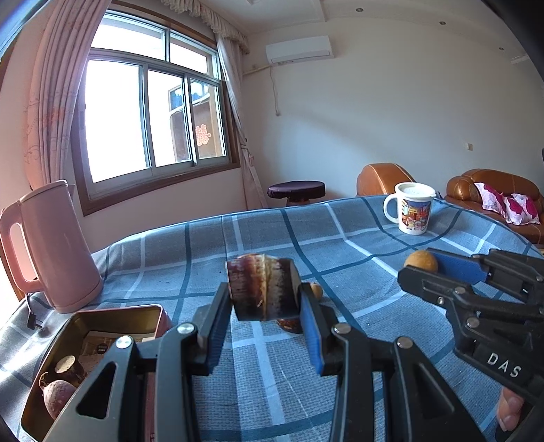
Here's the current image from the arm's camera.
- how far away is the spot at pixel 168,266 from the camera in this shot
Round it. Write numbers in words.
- Thirty-seven centimetres
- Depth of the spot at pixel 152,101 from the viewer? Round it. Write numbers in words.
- One hundred twenty-seven centimetres
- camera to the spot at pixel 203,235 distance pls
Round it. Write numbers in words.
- Forty-one centimetres
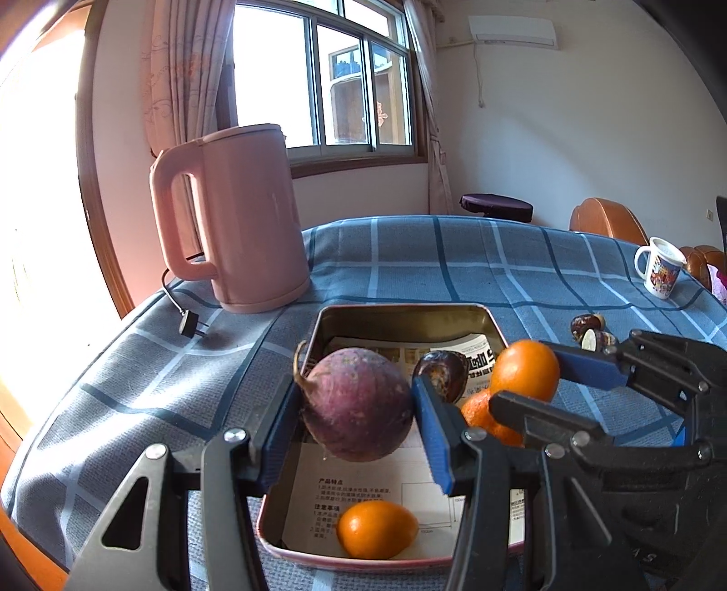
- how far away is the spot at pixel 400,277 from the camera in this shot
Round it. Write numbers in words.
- Thirty-nine centimetres
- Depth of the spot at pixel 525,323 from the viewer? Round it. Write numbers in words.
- Twenty-seven centimetres
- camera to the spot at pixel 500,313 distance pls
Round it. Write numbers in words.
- Thirty centimetres
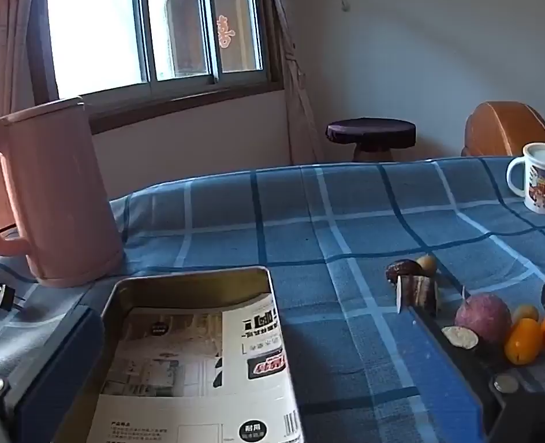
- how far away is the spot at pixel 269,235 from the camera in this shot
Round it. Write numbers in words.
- Forty-nine centimetres
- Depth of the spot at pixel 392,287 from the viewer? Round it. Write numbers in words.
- Thirty-five centimetres
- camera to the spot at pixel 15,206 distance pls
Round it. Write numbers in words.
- Thirty-five centimetres
